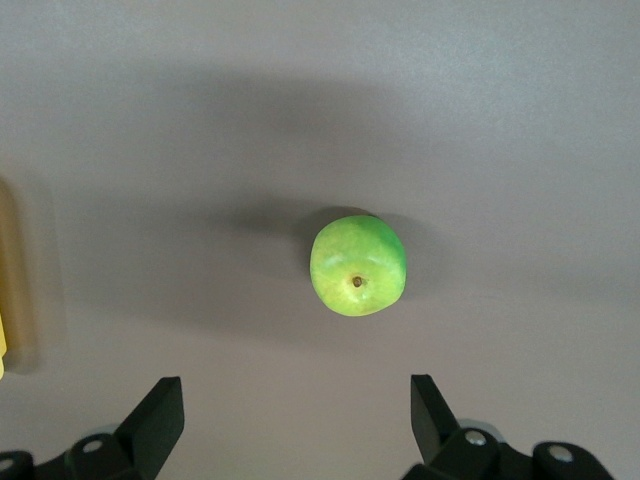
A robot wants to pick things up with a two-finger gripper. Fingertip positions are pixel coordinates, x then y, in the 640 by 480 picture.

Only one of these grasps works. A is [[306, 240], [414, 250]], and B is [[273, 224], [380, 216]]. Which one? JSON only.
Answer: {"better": "A", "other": "slips"}

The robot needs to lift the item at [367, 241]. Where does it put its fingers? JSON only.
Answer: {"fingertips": [[305, 255], [412, 268]]}

